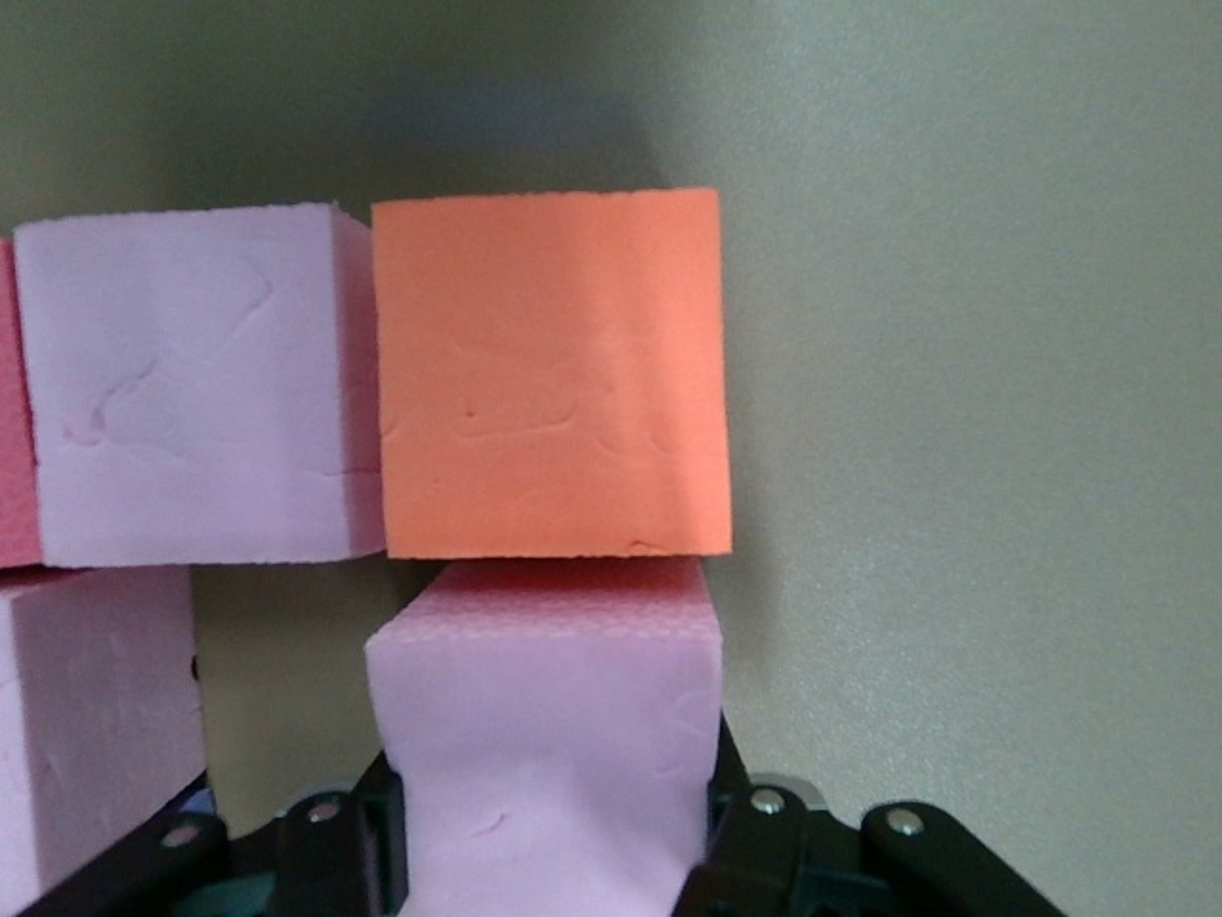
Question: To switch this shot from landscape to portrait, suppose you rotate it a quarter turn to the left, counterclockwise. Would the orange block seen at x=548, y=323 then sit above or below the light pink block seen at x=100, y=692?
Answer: above

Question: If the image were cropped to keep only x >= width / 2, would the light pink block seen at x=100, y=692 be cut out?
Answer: yes

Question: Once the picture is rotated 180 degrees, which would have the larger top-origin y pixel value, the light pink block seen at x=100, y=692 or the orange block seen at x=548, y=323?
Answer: the orange block

